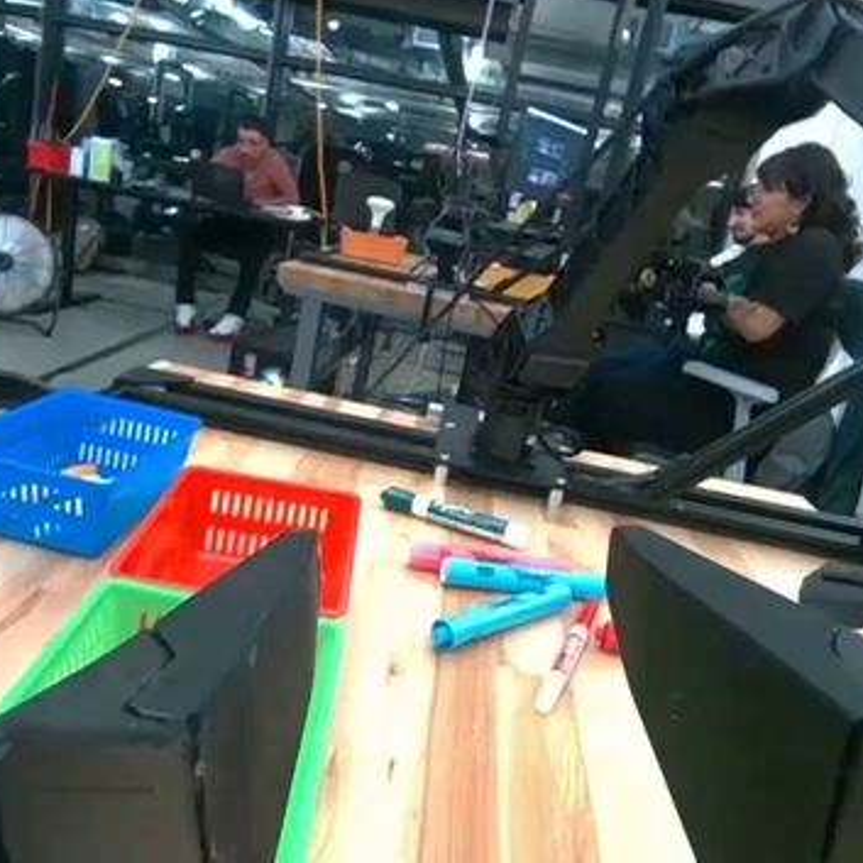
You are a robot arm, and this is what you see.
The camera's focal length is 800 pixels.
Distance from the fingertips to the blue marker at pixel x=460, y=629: 36.8 centimeters.
